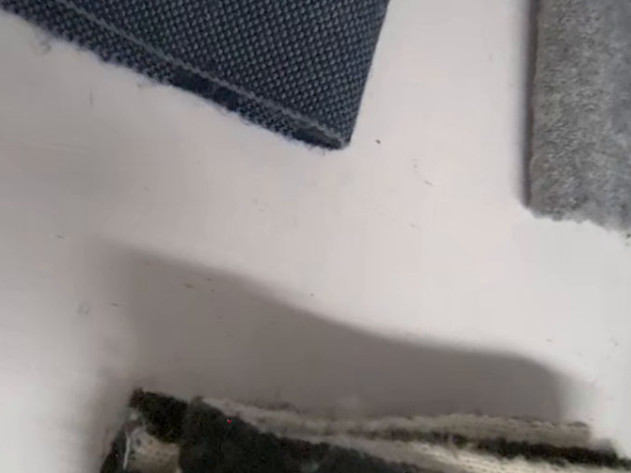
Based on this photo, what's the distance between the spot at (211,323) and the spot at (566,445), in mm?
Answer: About 117 millimeters, straight-line.
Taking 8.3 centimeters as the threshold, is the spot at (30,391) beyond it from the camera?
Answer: yes
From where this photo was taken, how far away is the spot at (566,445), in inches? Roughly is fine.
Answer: Looks like 8 inches.
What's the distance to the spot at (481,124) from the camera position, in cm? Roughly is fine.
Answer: 24 centimeters or so.
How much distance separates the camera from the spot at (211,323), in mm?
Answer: The spot at (211,323) sits about 189 millimeters away.
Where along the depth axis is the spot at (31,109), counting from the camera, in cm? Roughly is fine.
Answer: That's 17 centimeters.
